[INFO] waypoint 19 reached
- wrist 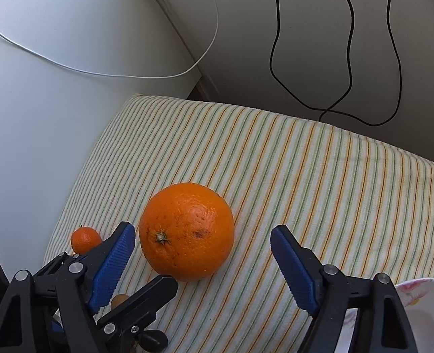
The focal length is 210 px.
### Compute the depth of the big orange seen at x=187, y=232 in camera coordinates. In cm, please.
12.3

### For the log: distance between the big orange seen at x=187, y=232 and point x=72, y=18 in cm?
30.9

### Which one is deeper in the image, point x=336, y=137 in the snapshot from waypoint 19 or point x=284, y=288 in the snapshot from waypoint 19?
point x=336, y=137 in the snapshot from waypoint 19

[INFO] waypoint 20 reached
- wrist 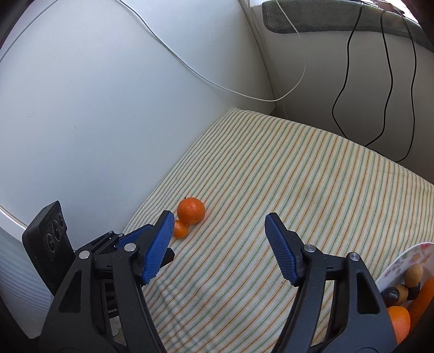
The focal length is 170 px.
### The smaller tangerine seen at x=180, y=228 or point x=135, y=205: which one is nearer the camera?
smaller tangerine seen at x=180, y=228

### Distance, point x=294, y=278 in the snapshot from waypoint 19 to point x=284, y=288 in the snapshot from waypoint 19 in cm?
6.4

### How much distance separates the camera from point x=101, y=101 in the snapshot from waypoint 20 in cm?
17.5

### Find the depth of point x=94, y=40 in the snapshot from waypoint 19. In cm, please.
21.3

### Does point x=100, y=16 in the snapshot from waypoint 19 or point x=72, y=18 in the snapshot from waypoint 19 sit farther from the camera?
point x=100, y=16 in the snapshot from waypoint 19

